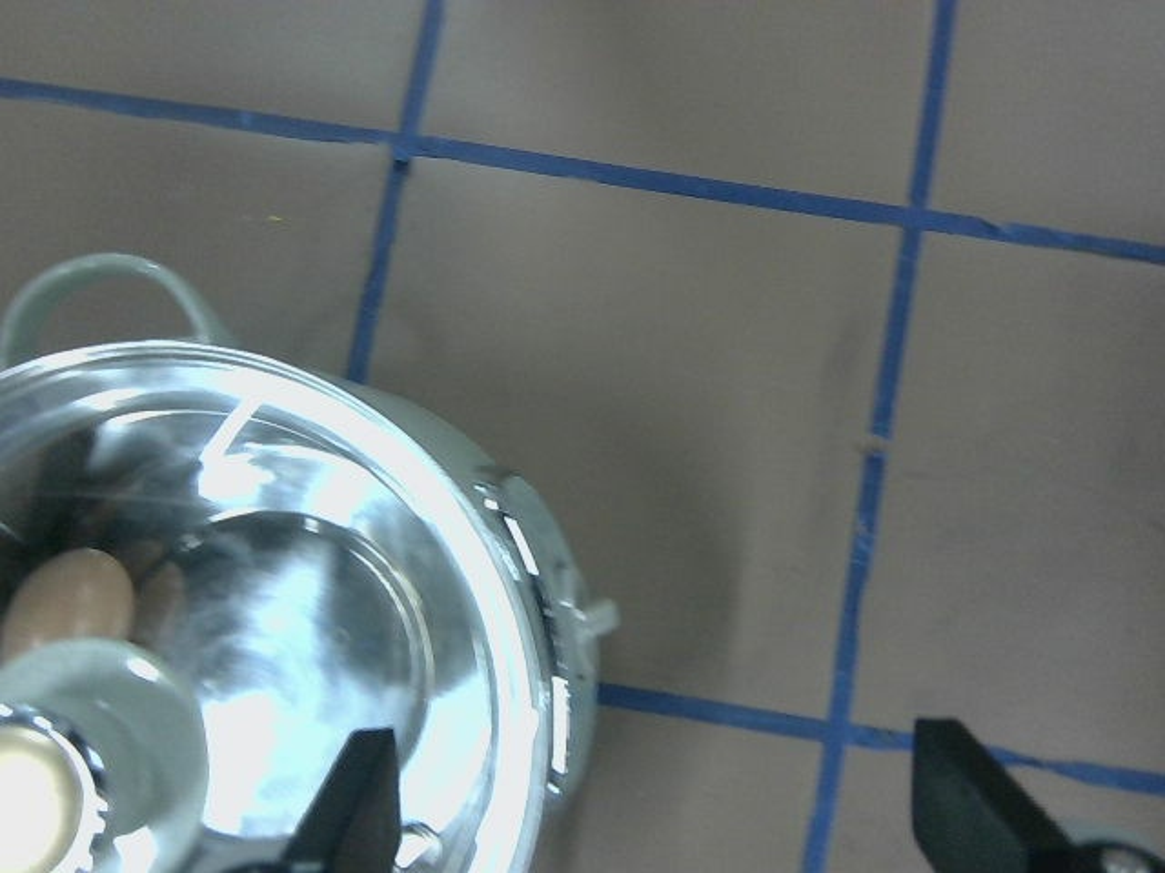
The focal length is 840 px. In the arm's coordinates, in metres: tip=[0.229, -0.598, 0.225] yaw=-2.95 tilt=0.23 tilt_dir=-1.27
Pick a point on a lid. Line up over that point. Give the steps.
Lid: pixel (324, 590)
Spot straight below the gripper: (630, 634)
Gap right in the picture ≈ -0.124 m
Gap up in the picture ≈ 0.023 m
Picture right, in the arm's axes = (cos(yaw), sin(yaw)) = (cos(-2.95), sin(-2.95)) = (-0.982, -0.190)
Picture up, in the arm's axes = (-sin(yaw), cos(yaw)) = (0.190, -0.982)
Move = gap right × picture right + gap up × picture up = -0.124 × (-0.982, -0.190) + 0.023 × (0.190, -0.982) = (0.126, 0.001) m
New position = tip + move = (0.229, -0.598) + (0.126, 0.001) = (0.355, -0.597) m
Length of the move = √(0.126² + 0.001²) = 0.126 m
Lined up already (within 0.02 m)? 0.126 ≥ 0.02, so no
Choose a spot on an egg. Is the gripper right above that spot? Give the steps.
Egg: pixel (79, 595)
Spot straight below the gripper: (630, 634)
Gap right in the picture ≈ -0.205 m
Gap up in the picture ≈ 0.025 m
Picture right, in the arm's axes = (cos(yaw), sin(yaw)) = (cos(-2.95), sin(-2.95)) = (-0.982, -0.190)
Picture up, in the arm's axes = (-sin(yaw), cos(yaw)) = (0.190, -0.982)
Move = gap right × picture right + gap up × picture up = -0.205 × (-0.982, -0.190) + 0.025 × (0.190, -0.982) = (0.206, 0.014) m
New position = tip + move = (0.229, -0.598) + (0.206, 0.014) = (0.435, -0.584) m
Length of the move = √(0.206² + 0.014²) = 0.206 m
Lined up (within 0.02 m)? 0.206 ≥ 0.02, so no
